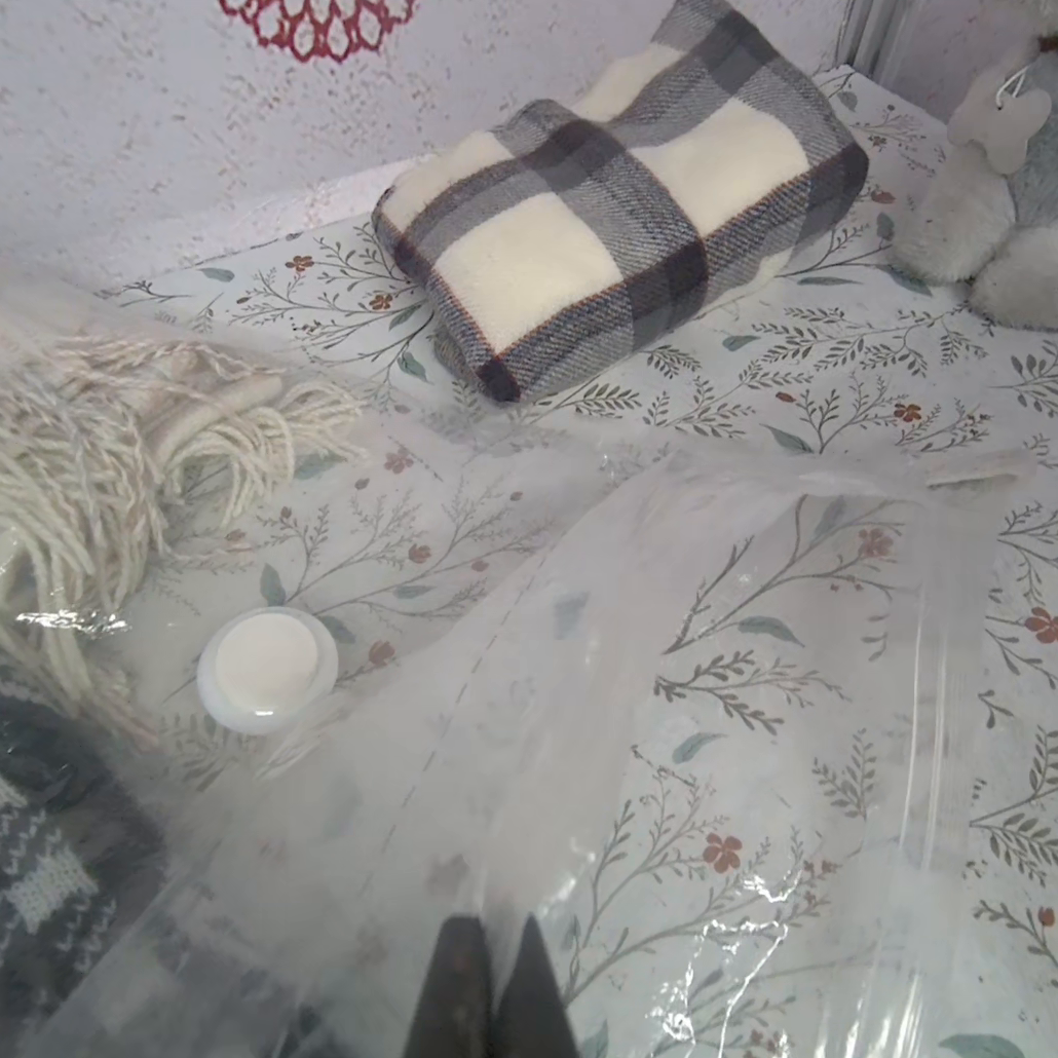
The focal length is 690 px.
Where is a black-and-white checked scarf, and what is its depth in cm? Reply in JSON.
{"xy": [625, 209], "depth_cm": 37.6}
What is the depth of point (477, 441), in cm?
36.5
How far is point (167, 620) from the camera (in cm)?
31.3
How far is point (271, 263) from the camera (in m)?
0.461
